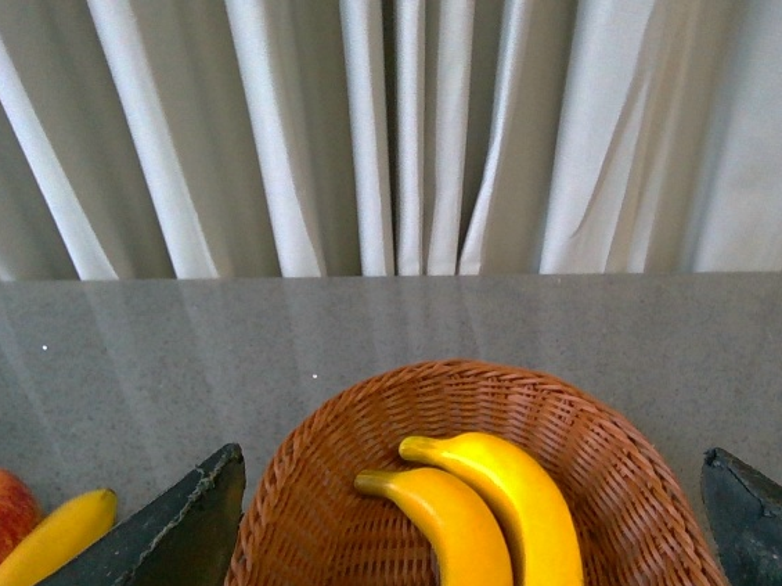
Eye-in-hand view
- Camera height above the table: 31 centimeters
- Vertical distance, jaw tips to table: 23 centimeters
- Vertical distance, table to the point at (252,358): 0 centimeters
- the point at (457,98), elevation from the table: 21 centimeters
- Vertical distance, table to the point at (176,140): 17 centimeters
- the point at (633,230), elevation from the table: 6 centimeters
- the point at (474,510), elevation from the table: 5 centimeters
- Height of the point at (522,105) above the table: 20 centimeters
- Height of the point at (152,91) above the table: 22 centimeters
